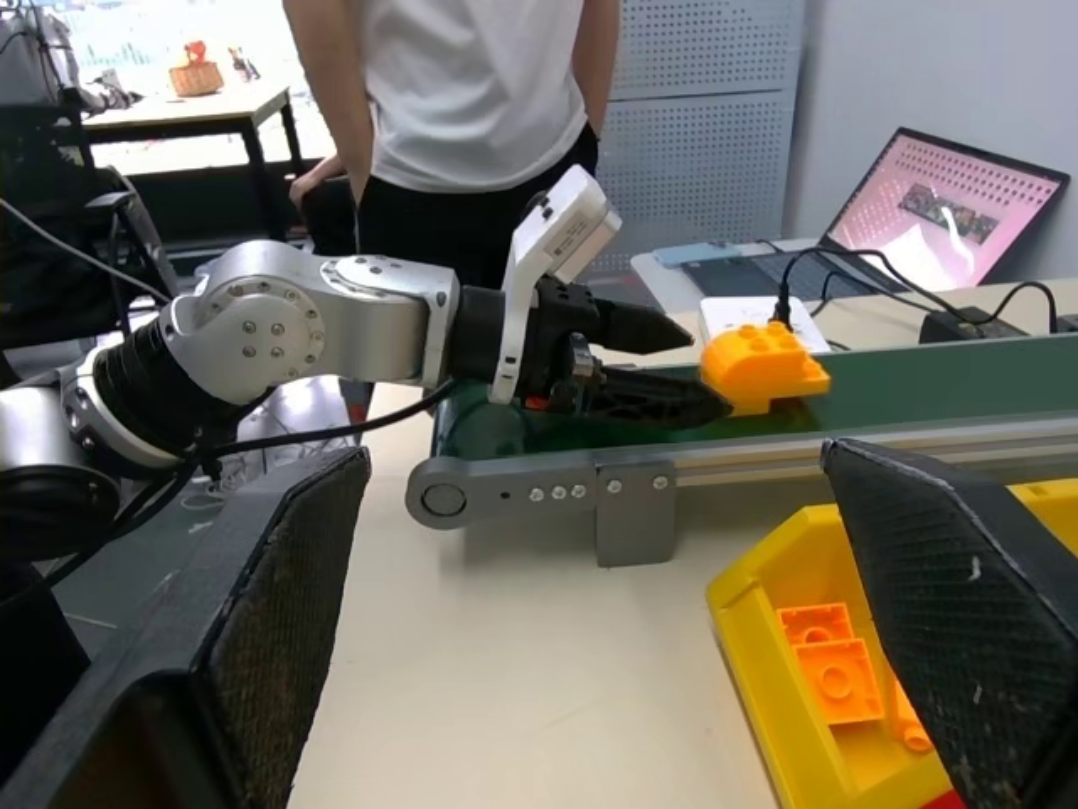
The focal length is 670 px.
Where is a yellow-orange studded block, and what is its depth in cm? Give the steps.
Pixel: (758, 366)
Opposite edges: (748, 326), (772, 399)
Size in the image = sqrt((772 - 748)**2 + (399 - 326)**2) = 77 px
Real size ~ 4.1 cm
Distance from the camera = focal length * real size / size in the image = 670 * 4.1 / 77 = 35.7 cm
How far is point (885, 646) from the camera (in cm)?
8.6
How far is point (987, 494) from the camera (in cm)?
7.4
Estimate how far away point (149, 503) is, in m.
0.33
